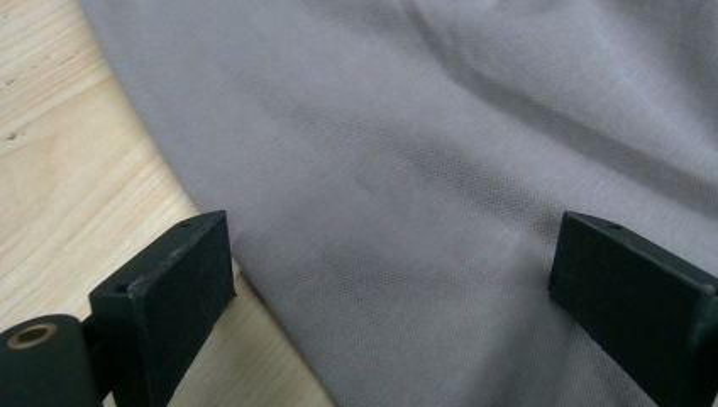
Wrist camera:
Question: what depth is the spot at (400, 175) at
Report lengths in centimetres. No need to be exact.
Answer: 10 cm

Question: Is the spot at (347, 238) or is the spot at (332, 126) the farther one from the camera?
Answer: the spot at (332, 126)

Question: I'm wondering how far the spot at (347, 238) is from the spot at (400, 175). Report lengths in centimetres. No need to be exact.
Answer: 2 cm

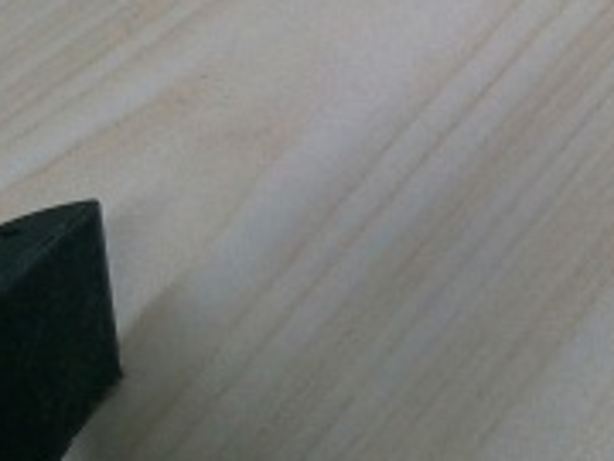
Question: what depth is the spot at (469, 377) at
Report lengths in centimetres. No need to be exact.
Answer: 9 cm

Question: Is the spot at (475, 49) or is the spot at (11, 274) the farther one from the camera?
Answer: the spot at (475, 49)

Question: I'm wondering how far the spot at (424, 155) is from the spot at (469, 377). Report lengths in centimetres. No need to be exact.
Answer: 3 cm

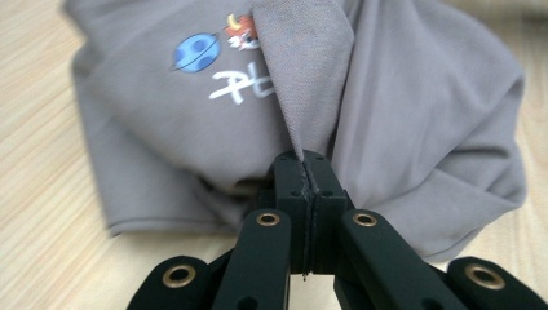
Question: what depth is the spot at (396, 132) at
Report lengths in centimetres. No need to be exact.
Answer: 13 cm

Question: Is the spot at (78, 222) or is the spot at (300, 54) the farther one from the camera?
Answer: the spot at (78, 222)

Question: I'm wondering how far the spot at (78, 222) is from the spot at (512, 116). Report lengths in centimetres. No need to be exact.
Answer: 25 cm

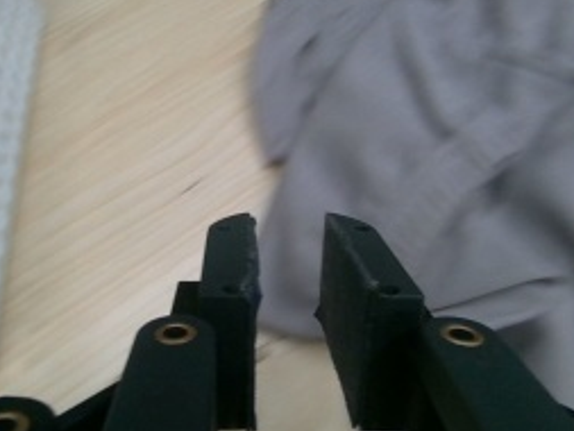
Question: what depth is the spot at (348, 39) at
Report lengths in centimetres. No need to be exact.
Answer: 28 cm

Question: Is the spot at (532, 132) or is the spot at (398, 341) the farther one from the camera?
Answer: the spot at (532, 132)

Question: I'm wondering how far the spot at (66, 425) is from the spot at (30, 379). Report lengths in centimetres. No need to be exact.
Answer: 14 cm

